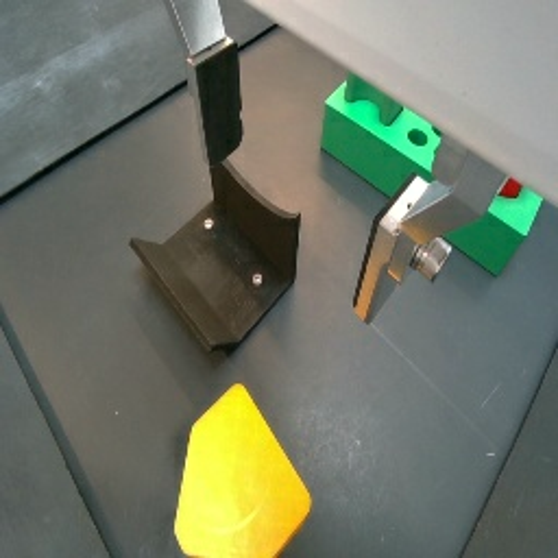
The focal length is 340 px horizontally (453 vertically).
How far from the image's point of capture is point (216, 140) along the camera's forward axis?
0.17 metres

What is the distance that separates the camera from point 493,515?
0.24 metres

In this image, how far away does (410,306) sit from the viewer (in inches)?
13.09

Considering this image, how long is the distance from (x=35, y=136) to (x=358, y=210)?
1.262 feet

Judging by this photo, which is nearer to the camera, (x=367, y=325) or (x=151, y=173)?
(x=367, y=325)

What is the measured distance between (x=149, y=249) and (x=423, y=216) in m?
0.28

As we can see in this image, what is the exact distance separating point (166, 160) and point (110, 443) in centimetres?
25.7

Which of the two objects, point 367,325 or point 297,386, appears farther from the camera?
point 367,325

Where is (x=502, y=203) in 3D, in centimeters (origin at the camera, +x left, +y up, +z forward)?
(-22.2, 5.4, 32.5)

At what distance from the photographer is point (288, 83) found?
493 millimetres

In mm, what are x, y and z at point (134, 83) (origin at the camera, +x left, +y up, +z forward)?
(185, 196, 451)

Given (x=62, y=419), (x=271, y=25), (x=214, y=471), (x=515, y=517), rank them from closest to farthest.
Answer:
(x=214, y=471), (x=515, y=517), (x=62, y=419), (x=271, y=25)

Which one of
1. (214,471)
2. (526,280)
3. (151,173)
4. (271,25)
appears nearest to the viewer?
(214,471)

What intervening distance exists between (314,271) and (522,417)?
0.20 metres

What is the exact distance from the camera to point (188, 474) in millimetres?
172

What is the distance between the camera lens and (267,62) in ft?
1.70

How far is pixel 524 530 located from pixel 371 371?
0.13 meters

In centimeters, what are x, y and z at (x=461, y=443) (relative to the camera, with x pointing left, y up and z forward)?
(-15.4, -10.1, 27.7)

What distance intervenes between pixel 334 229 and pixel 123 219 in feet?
0.77

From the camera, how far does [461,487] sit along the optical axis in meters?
0.26

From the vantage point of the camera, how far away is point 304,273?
1.145ft

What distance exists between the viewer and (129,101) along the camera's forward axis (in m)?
0.45
